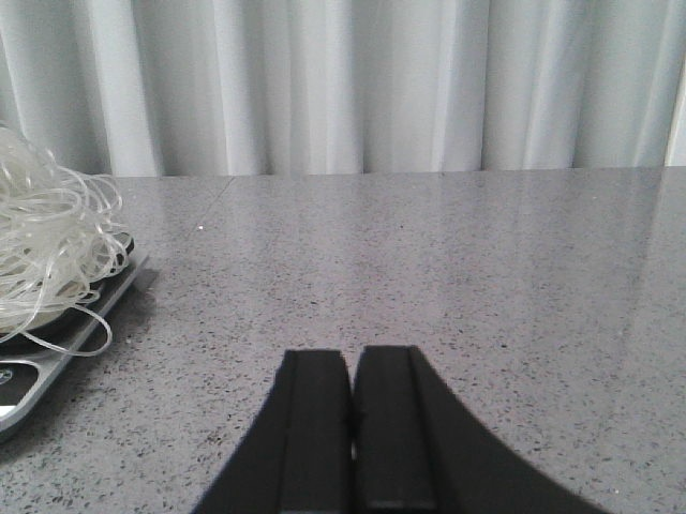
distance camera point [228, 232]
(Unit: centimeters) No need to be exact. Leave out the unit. 49
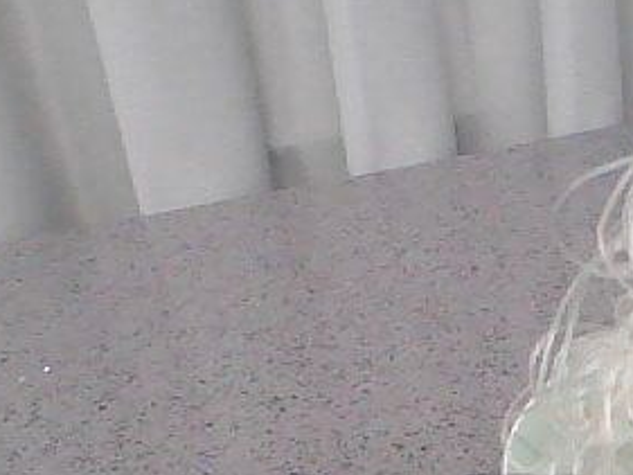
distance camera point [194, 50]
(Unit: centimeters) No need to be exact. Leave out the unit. 68
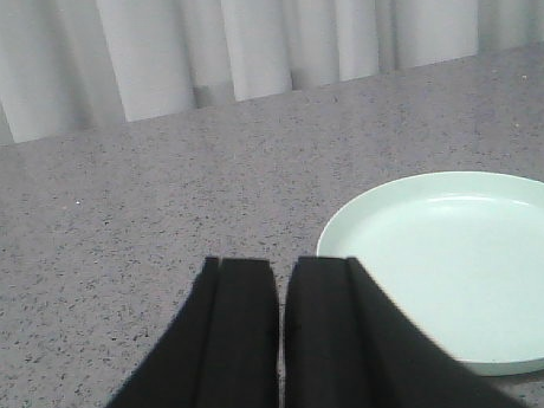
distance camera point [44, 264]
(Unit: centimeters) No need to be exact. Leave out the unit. 45
